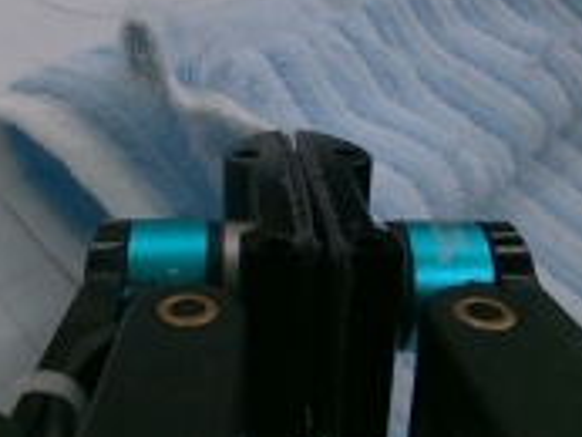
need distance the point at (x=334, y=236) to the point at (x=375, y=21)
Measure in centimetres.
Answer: ~13.9 cm
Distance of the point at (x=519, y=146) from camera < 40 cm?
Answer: Yes
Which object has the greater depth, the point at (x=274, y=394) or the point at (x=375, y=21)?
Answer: The point at (x=375, y=21)
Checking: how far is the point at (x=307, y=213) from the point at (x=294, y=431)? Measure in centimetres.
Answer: ~2.5 cm
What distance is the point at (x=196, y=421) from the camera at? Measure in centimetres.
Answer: ~5.9 cm
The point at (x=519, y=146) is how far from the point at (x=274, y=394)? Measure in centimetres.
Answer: ~13.9 cm
